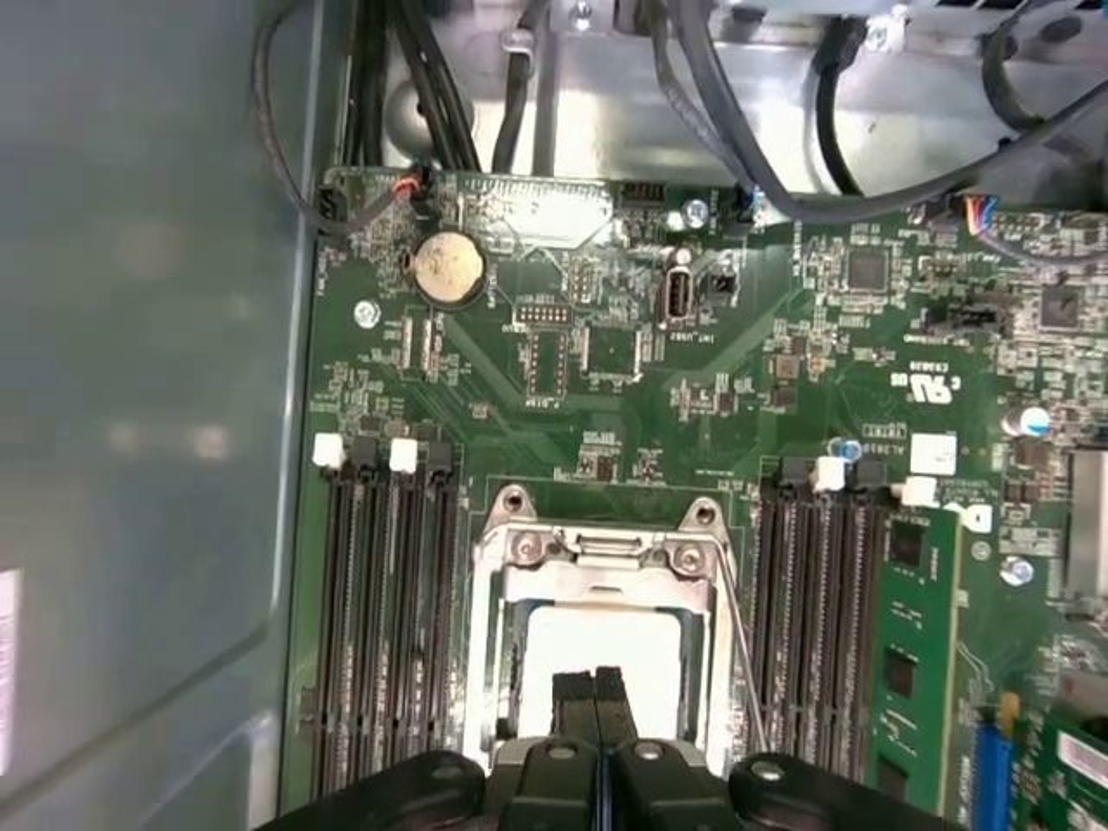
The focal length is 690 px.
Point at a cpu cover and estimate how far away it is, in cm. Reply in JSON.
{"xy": [506, 591], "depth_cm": 19.2}
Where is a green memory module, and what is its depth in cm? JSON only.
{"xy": [909, 643], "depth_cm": 18.0}
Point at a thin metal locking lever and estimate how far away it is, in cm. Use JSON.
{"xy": [745, 650], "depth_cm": 19.6}
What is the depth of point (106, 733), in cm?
12.0
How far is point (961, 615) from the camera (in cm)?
19.9
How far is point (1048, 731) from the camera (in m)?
0.176
